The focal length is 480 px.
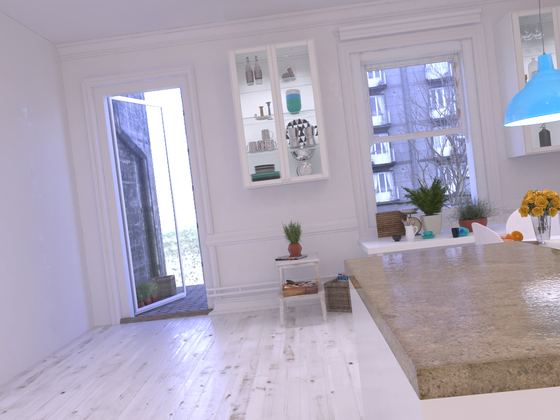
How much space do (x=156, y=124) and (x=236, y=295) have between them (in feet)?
7.74

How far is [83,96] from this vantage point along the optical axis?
497cm

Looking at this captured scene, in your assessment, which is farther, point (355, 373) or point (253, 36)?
point (253, 36)

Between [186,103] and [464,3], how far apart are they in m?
2.96

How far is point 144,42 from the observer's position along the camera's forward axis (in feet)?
16.3

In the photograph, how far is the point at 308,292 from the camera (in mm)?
4179

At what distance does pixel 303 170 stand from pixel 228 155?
2.87 feet

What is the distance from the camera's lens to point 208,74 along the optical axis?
495 centimetres

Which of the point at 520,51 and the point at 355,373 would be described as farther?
the point at 520,51

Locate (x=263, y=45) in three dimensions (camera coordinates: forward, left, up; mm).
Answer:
(4923, 169, 1674)

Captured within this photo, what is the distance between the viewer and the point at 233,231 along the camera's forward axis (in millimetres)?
4988

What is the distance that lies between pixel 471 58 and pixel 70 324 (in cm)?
470

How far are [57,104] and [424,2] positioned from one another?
379 centimetres

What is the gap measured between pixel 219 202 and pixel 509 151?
2939 millimetres

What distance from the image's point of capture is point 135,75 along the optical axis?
4959mm

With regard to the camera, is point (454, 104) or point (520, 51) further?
point (454, 104)

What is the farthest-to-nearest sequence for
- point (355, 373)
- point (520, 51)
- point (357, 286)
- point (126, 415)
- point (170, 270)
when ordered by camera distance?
point (170, 270) > point (520, 51) > point (355, 373) > point (126, 415) > point (357, 286)

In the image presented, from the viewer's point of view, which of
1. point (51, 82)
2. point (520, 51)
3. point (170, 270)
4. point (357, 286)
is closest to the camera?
point (357, 286)

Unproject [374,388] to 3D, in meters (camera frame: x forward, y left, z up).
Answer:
(1.28, -0.25, -0.47)

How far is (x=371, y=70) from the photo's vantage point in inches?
198

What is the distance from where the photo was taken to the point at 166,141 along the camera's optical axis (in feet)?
19.7

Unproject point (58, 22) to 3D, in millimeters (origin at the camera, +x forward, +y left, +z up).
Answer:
(4419, 2016, 1707)

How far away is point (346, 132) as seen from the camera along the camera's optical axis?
4.91m
